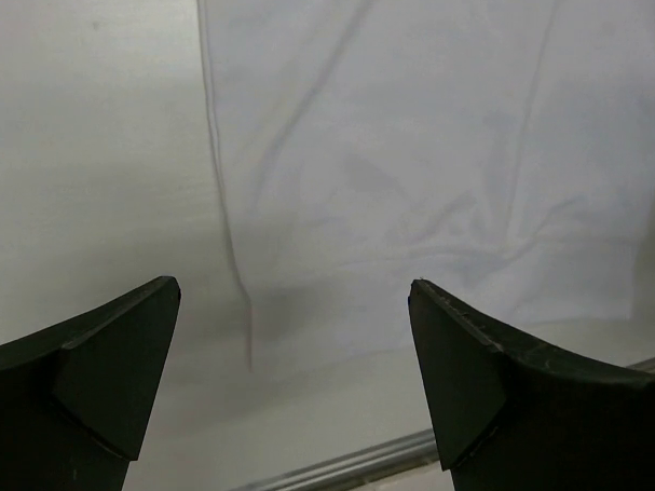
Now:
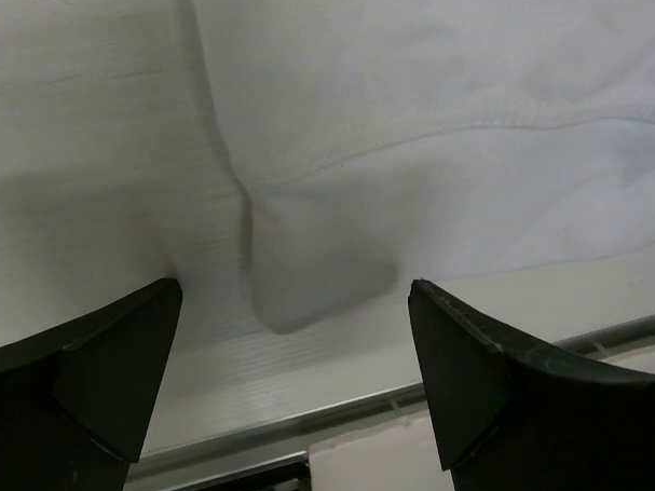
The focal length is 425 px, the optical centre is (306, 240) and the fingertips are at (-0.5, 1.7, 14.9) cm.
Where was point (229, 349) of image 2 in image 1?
[231, 422]
